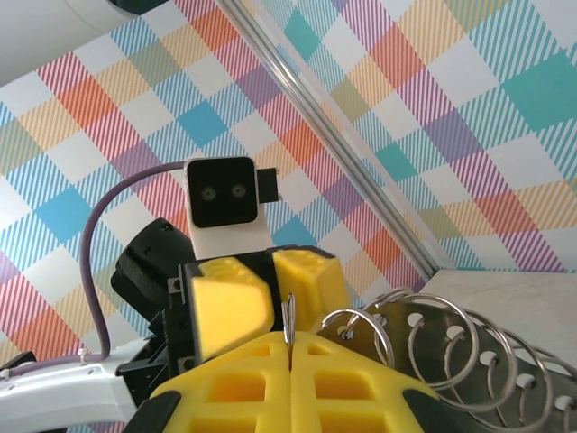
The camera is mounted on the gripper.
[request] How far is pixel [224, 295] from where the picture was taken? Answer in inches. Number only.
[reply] 5.4
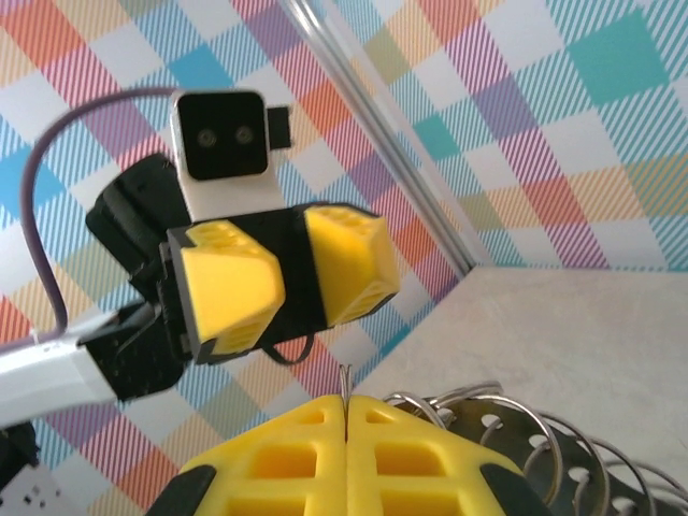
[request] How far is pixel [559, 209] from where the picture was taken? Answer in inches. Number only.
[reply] 27.2
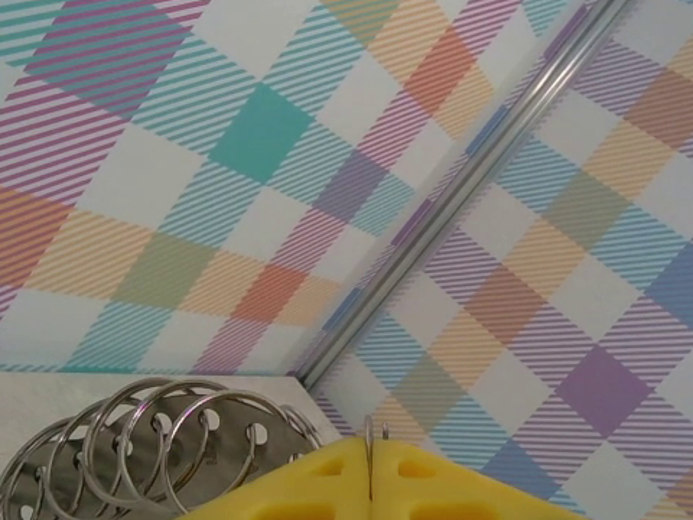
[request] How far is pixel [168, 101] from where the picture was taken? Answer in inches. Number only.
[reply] 18.8
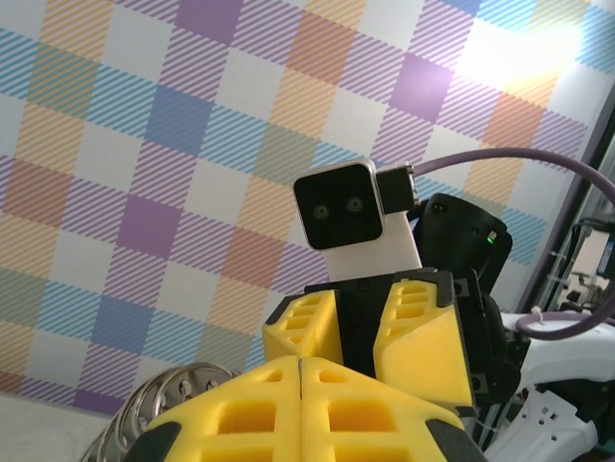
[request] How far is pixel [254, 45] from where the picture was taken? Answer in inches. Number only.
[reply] 23.4
